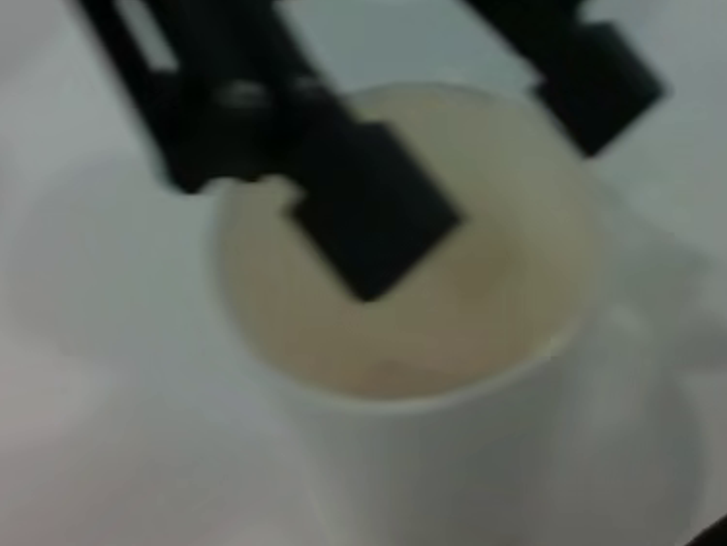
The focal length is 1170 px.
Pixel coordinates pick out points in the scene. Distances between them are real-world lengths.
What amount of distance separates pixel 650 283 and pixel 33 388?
0.512 ft

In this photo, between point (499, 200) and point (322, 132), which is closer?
point (322, 132)

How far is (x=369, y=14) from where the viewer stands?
37.5cm

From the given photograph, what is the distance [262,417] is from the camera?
0.287 meters

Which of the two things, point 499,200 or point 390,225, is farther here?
point 499,200

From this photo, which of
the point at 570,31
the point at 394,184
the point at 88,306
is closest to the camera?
the point at 394,184

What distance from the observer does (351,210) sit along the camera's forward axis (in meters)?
0.142

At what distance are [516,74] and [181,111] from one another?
0.222m

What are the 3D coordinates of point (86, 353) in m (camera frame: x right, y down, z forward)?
(-0.069, 0.020, 0.304)

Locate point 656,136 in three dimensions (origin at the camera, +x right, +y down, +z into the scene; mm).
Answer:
(83, -39, 328)

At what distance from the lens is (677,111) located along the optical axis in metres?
0.334

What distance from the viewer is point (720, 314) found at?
289 mm

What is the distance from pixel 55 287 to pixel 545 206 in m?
0.156

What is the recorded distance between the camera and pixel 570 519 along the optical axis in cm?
26.1

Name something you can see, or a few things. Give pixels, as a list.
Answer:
- cup (429,455)

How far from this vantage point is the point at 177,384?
0.295 meters

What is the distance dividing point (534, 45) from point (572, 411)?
0.363 feet

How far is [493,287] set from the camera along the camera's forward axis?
0.719 ft
